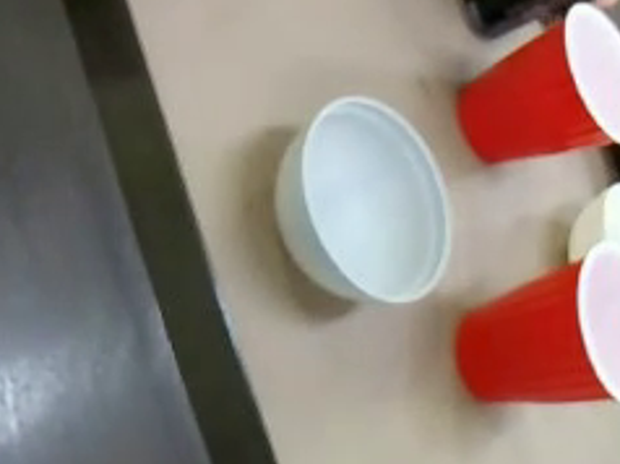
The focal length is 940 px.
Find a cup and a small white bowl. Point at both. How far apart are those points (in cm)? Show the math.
Cup: pixel (566, 89), depth ≈ 56.7 cm
Small white bowl: pixel (358, 194), depth ≈ 55.6 cm
Offset in the image plane ≈ 14.9 cm
Depth offset = 56.7 - 55.6 = 1.1 cm
Straight-line distance = sqrt(offset in the image plane^2 + depth offset^2) = sqrt(14.9^2 + 1.1^2) = 14.9 cm
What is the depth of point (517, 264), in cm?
68.1
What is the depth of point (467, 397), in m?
0.609
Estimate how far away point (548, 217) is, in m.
0.732
